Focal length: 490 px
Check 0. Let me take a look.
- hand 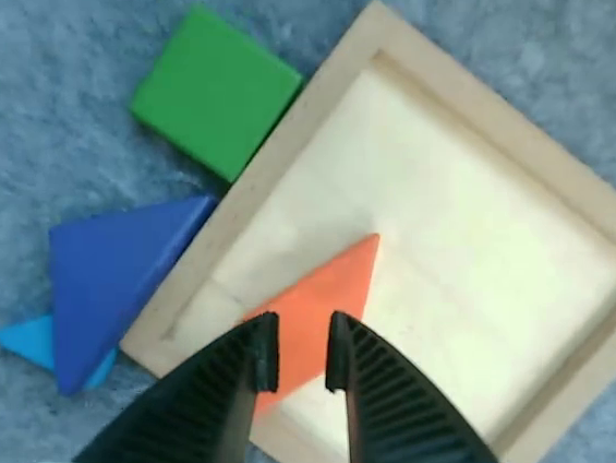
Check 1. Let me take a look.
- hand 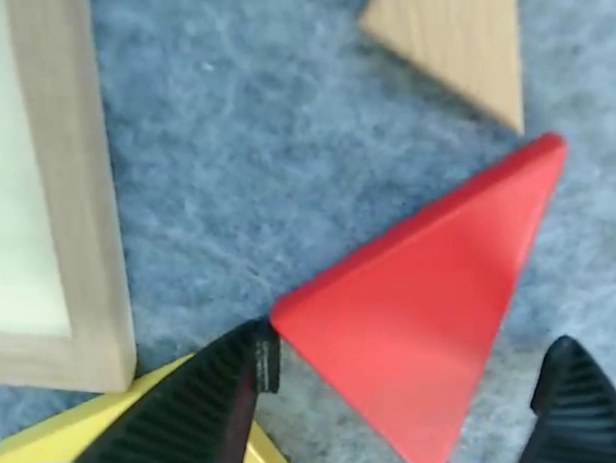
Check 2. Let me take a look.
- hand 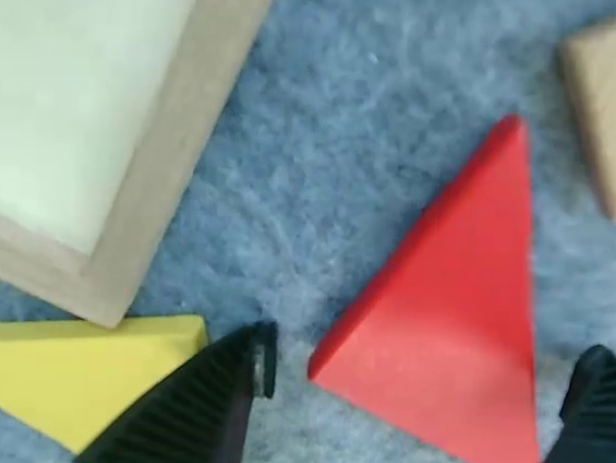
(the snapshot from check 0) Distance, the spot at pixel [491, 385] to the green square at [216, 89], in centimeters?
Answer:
12
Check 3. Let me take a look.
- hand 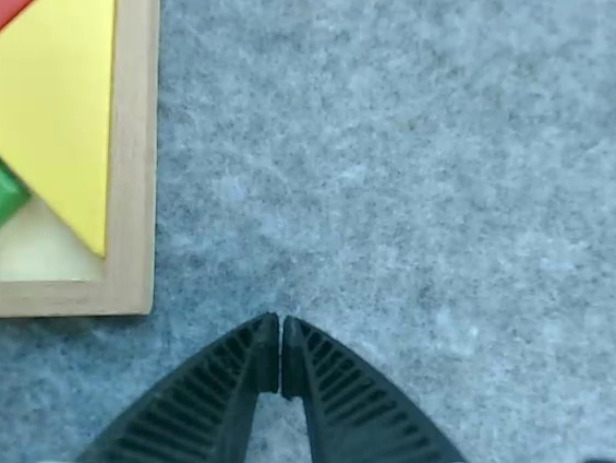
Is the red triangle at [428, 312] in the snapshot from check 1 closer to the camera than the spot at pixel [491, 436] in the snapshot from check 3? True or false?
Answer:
True.
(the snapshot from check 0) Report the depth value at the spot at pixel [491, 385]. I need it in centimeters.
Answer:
15
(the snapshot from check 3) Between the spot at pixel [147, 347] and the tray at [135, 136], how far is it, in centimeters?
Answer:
6
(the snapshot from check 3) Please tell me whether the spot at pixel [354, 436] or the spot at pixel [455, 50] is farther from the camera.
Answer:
spot at pixel [455, 50]
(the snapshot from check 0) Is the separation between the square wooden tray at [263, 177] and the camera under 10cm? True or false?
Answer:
False.
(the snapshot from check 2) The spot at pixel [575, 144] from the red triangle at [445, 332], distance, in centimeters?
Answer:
4
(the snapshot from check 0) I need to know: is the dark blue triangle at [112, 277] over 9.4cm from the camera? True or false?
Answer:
True.
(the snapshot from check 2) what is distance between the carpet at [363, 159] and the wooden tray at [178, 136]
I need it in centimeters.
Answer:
4
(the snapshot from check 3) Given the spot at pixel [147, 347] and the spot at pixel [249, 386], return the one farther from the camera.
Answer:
spot at pixel [147, 347]
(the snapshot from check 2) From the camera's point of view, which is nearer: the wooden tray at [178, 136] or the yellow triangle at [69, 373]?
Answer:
wooden tray
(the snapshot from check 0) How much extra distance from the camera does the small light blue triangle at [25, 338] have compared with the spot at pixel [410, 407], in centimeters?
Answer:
5
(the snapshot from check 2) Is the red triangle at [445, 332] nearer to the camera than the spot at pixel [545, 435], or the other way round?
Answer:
red triangle at [445, 332]
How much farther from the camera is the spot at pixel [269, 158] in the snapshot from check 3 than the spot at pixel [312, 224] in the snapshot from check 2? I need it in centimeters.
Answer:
4
